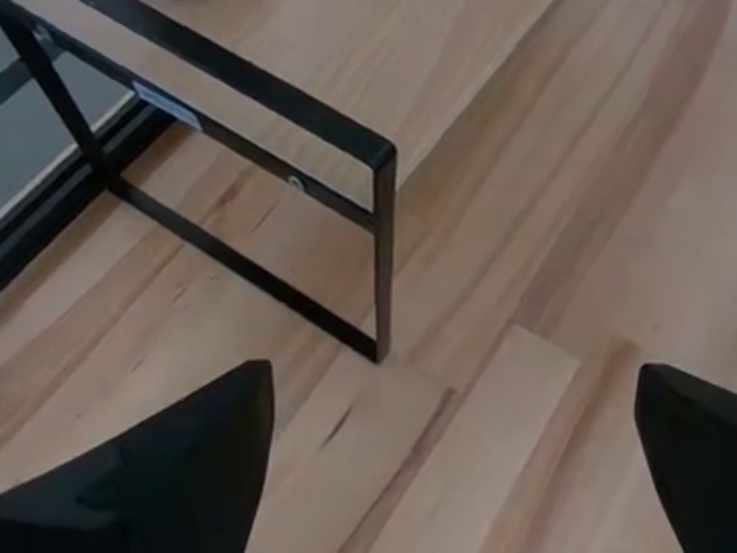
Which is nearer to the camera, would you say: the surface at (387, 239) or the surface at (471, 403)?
Going with the surface at (387, 239).
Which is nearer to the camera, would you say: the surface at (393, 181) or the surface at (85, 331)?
Going with the surface at (393, 181).
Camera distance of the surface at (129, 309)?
Roughly 14.6 inches.
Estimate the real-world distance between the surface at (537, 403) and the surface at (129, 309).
That's roughly 9.1 inches.
